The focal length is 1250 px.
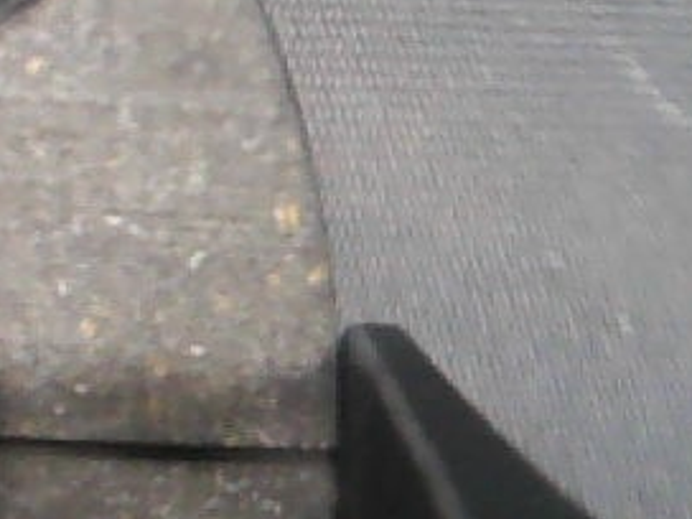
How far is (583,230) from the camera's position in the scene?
0.22 meters

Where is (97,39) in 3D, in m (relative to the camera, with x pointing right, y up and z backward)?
(-0.023, 0.020, -0.113)

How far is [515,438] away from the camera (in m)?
0.21

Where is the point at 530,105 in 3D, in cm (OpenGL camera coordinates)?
(3.0, 2.6, -21.3)

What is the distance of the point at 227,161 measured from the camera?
0.12 m

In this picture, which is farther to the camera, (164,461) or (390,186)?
(390,186)

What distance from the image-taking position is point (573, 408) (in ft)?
0.72

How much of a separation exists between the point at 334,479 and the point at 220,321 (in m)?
0.02

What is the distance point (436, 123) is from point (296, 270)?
95 mm

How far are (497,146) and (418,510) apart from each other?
124 mm

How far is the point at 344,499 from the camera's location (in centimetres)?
11.8

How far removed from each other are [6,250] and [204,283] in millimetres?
18

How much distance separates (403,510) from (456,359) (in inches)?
4.40

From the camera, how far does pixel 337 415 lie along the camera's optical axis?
0.12 metres

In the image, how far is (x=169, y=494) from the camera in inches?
4.53

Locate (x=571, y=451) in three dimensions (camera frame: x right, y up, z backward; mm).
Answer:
(36, -31, -218)

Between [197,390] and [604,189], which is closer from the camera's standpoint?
[197,390]

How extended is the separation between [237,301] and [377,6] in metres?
0.10

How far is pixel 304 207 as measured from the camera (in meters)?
0.12

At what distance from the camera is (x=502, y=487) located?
9.4 centimetres
